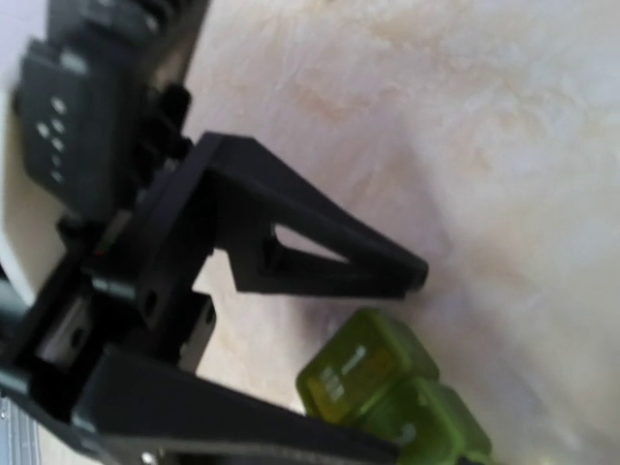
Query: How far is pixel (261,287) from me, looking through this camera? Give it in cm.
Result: about 20.2 centimetres
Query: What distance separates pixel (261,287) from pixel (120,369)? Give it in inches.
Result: about 3.9 inches
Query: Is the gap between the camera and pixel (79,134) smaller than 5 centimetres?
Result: nope
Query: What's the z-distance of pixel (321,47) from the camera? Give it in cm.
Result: about 28.0 centimetres
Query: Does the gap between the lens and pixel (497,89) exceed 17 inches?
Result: nope
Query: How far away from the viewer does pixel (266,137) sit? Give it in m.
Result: about 0.287 metres
